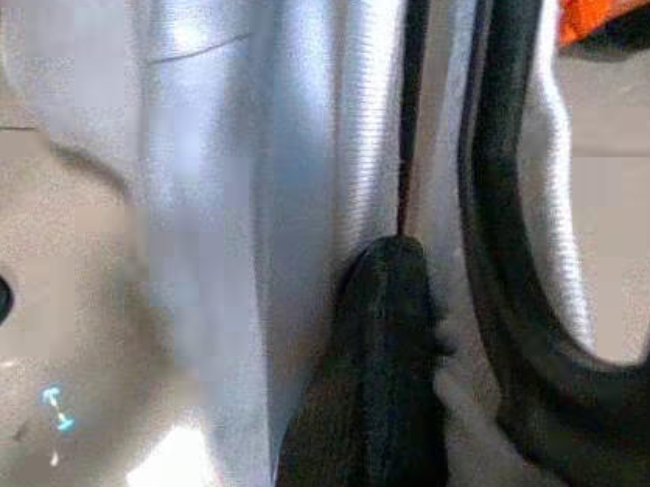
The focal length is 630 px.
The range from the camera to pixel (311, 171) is four inches.
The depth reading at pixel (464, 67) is three inches.
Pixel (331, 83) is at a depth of three inches.
